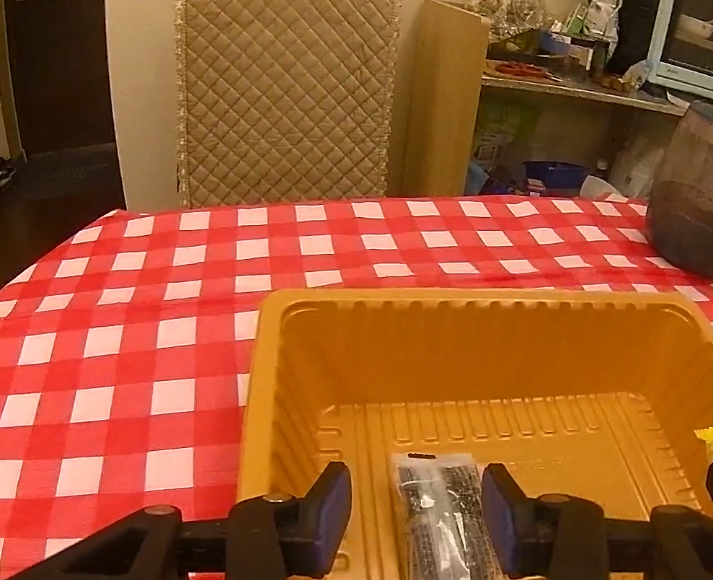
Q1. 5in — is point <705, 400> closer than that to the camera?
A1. no

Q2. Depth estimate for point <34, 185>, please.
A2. roughly 2363mm

